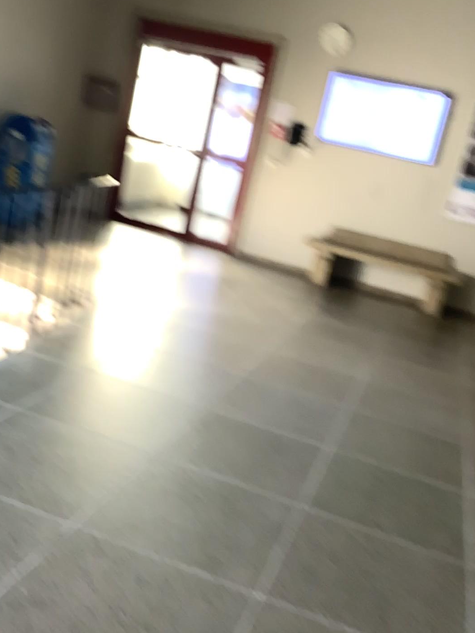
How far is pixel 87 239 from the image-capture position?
471cm

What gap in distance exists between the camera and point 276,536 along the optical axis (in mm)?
2749

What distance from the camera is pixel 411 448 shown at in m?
3.92

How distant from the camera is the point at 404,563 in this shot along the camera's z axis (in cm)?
277

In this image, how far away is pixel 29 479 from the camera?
2.77 metres

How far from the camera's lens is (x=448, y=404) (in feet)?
15.8

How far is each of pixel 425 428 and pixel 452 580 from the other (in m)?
1.62

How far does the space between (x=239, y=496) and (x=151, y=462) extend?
1.34 feet

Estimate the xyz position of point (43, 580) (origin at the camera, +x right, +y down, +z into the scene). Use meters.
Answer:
(-0.59, 0.80, 2.23)

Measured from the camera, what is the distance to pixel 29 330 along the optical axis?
14.3 feet

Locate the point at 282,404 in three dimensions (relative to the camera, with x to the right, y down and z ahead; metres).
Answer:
(0.26, 0.50, 4.14)

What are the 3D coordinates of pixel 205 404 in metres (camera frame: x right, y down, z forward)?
(-0.17, 0.47, 3.89)

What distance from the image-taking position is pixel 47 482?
2.77 metres

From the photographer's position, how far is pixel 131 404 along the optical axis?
3668mm
